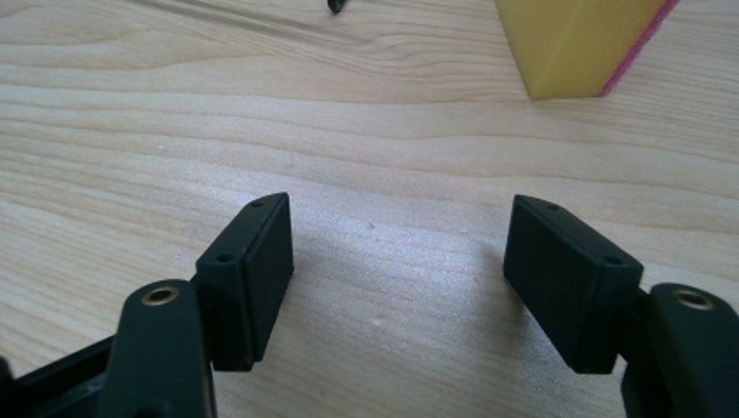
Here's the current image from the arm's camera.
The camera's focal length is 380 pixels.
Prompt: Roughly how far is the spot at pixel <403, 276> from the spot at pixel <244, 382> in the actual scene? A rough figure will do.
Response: 2 in.

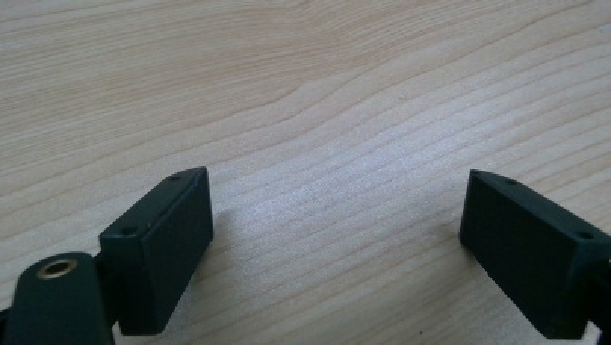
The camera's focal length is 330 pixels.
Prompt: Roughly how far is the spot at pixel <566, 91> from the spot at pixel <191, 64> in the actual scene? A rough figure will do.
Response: 6 in.

